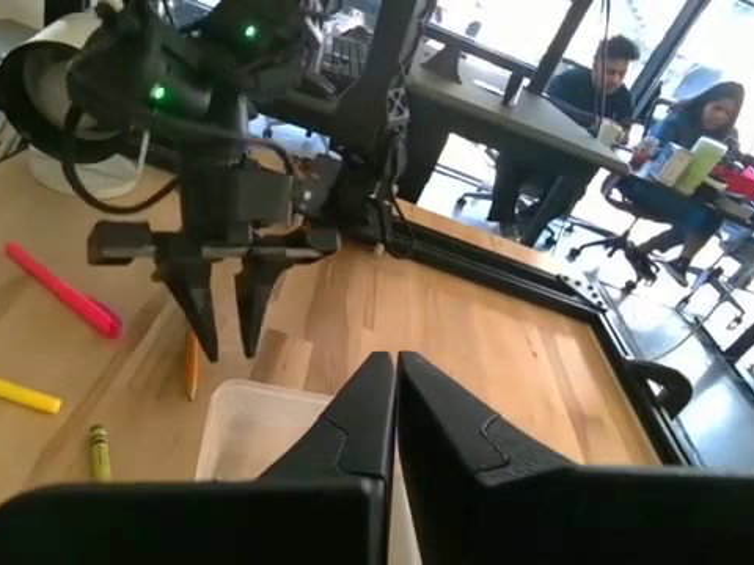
* **pre-approach TCP alignment for the orange pencil @ 190,372:** Left by 12.7 cm, then down by 14.1 cm.
* **the orange pencil @ 190,372 approach depth from fingertips:** 23.7 cm.
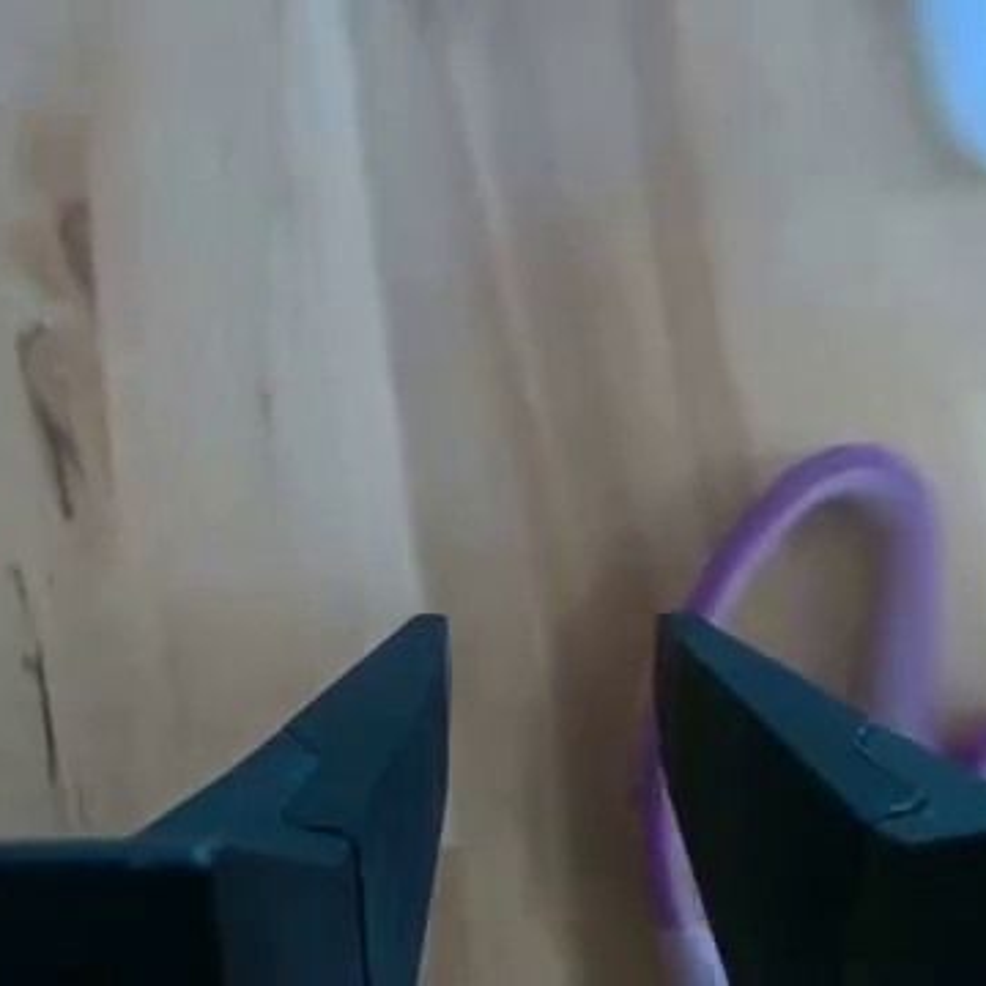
* **the purple-handled scissors @ 823,645 approach depth from fingertips:** 2.1 cm.
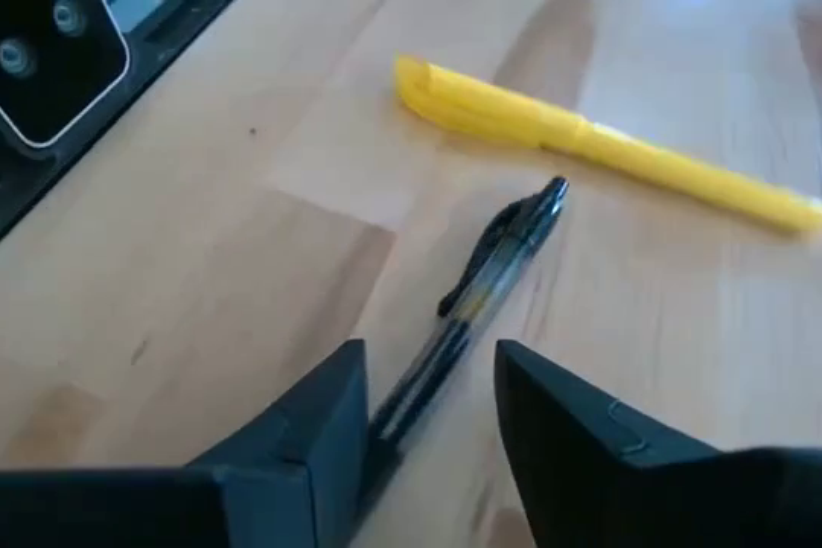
* **the dark pen @ 498,261 approach depth from fingertips:** 2.5 cm.
